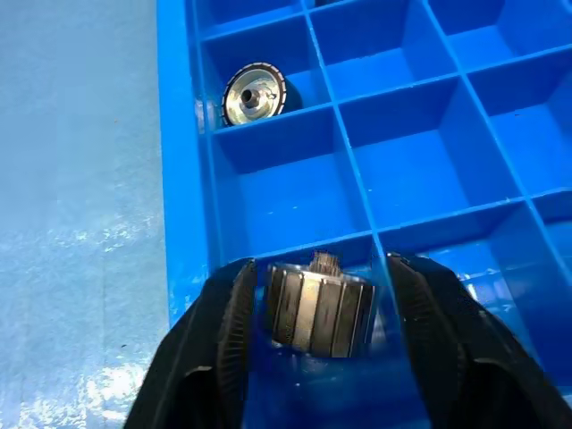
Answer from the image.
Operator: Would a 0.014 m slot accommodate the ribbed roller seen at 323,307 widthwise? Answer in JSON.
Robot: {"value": false}
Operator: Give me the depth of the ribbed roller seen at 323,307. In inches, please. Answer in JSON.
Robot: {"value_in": 4.1}
